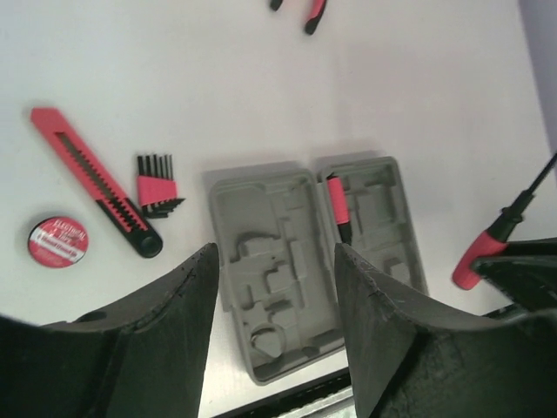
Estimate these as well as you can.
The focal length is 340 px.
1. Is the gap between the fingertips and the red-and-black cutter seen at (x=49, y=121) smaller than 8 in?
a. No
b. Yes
a
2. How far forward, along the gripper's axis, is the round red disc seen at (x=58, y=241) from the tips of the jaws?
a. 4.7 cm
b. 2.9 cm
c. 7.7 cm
c
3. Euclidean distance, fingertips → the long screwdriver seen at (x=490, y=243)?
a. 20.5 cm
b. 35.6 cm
a
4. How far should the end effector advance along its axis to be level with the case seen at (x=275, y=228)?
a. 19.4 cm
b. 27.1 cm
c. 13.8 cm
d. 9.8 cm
c
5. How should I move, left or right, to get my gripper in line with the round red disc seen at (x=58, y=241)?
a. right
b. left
b
